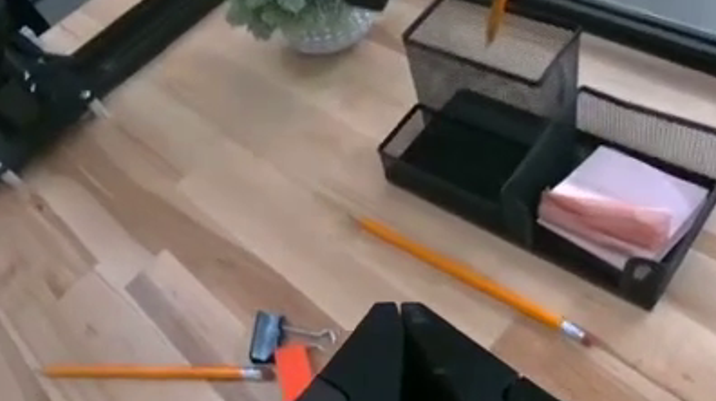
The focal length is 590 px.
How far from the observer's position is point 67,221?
0.510 meters

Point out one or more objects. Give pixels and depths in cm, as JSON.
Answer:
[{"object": "organizer", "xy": [555, 168], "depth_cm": 40.4}]

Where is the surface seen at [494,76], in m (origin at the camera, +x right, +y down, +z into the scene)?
(0.086, -0.077, 0.372)

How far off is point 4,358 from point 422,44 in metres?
0.388

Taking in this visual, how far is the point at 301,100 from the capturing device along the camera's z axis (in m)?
0.528

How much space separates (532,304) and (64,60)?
52.7 cm

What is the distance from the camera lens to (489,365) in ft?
0.252

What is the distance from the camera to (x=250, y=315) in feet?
1.347

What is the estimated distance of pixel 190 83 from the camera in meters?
0.580

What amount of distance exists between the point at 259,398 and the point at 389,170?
0.609 feet

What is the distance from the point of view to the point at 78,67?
2.005 feet

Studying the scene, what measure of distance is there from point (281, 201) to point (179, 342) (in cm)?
13.1

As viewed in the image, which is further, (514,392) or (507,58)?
(507,58)

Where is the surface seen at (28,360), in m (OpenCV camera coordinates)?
(-0.249, 0.121, 0.433)

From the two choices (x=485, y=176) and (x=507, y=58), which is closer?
(x=507, y=58)

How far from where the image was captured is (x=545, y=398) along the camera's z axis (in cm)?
6.8

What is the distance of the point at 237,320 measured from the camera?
1.348 ft

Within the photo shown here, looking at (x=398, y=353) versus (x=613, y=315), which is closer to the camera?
(x=398, y=353)
